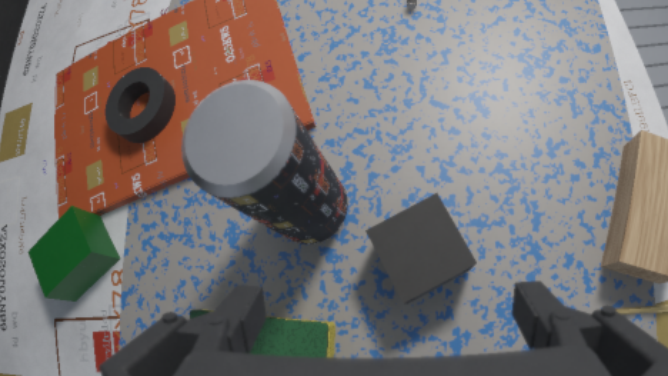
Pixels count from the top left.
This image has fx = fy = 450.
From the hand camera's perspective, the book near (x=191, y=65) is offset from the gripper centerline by 9.0 cm up.
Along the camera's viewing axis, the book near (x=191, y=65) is 34.0 cm out.
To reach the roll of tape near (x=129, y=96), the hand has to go left.
